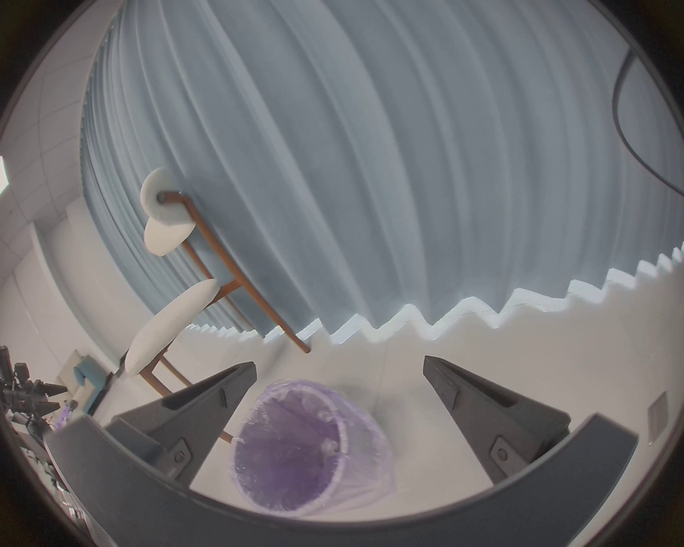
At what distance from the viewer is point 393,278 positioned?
0.57 meters

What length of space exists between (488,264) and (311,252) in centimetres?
50.9

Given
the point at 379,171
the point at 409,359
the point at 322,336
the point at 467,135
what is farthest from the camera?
the point at 322,336

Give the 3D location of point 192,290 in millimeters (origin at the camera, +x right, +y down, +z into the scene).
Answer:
(-426, 47, 438)

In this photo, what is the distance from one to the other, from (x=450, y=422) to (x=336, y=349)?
442 millimetres

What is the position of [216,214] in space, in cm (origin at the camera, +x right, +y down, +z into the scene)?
(-42.3, -20.2, 53.4)

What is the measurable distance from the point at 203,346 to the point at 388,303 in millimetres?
1332

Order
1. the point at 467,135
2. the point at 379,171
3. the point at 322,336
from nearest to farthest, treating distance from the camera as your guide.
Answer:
1. the point at 467,135
2. the point at 379,171
3. the point at 322,336

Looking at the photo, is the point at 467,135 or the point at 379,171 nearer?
the point at 467,135

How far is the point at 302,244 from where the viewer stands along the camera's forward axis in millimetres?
547

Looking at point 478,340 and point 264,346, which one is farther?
point 264,346

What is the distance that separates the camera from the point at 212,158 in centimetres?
45.6

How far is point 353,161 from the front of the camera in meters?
0.40

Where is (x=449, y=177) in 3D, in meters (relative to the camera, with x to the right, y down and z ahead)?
(0.240, -0.214, 0.342)

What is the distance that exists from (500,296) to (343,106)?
63.6 cm

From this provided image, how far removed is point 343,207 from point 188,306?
469 millimetres

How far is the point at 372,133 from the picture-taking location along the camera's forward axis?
0.31 meters

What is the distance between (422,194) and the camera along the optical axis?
1.166ft

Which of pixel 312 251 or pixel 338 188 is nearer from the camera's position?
pixel 338 188

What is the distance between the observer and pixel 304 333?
78.9 cm

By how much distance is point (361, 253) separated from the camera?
19.59 inches

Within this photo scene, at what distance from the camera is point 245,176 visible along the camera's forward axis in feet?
1.40

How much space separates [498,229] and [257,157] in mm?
629
